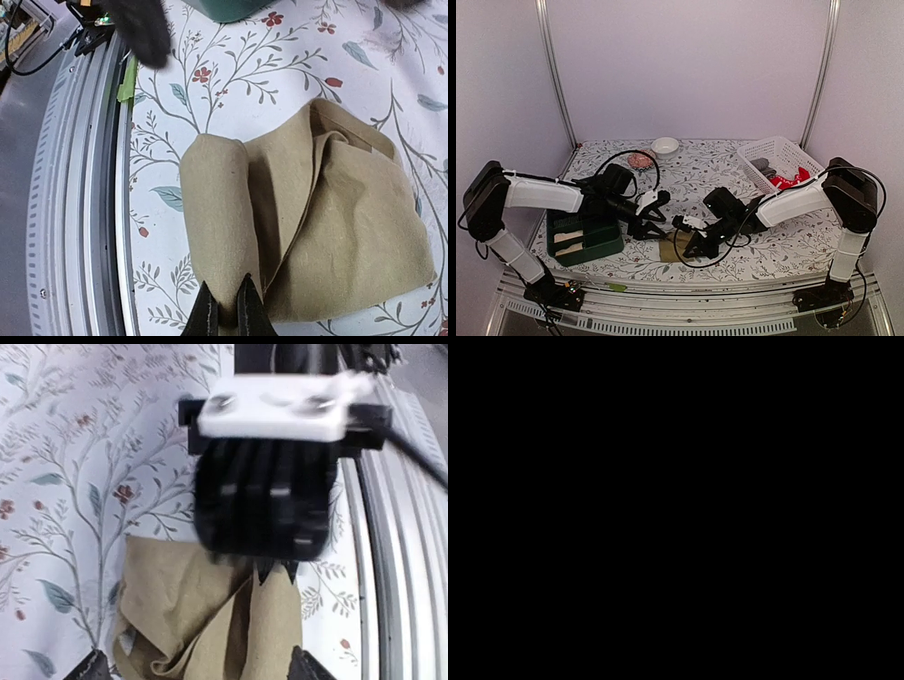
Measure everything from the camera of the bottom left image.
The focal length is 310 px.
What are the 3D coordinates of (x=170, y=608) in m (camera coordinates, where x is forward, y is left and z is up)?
(0.167, 0.030, -0.055)

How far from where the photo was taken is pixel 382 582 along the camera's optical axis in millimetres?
247

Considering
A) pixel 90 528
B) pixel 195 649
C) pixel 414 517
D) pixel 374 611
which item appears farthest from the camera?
pixel 414 517

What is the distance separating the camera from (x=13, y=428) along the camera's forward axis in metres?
0.23

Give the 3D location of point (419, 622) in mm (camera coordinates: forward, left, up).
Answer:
(215, -165, -92)

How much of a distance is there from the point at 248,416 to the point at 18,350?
1.241 feet

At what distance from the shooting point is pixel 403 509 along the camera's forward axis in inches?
10.54

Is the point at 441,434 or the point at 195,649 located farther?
the point at 441,434

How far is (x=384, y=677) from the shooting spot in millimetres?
206

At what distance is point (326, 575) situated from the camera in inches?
8.65

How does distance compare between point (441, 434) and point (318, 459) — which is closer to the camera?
point (318, 459)

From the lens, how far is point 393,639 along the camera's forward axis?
21.5cm

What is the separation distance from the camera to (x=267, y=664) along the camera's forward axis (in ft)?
0.50

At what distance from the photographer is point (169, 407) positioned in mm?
271

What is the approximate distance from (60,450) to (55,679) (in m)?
0.18

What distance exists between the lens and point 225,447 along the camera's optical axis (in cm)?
6.9

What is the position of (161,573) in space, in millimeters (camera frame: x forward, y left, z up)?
(181, 37, -37)

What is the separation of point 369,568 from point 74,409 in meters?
0.30

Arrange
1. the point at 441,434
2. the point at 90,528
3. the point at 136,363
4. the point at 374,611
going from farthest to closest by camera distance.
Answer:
the point at 441,434, the point at 136,363, the point at 374,611, the point at 90,528

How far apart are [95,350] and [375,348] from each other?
1.360 feet

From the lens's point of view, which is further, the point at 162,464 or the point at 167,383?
the point at 167,383

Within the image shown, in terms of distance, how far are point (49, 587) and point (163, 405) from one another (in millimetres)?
186

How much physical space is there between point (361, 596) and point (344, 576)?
43mm
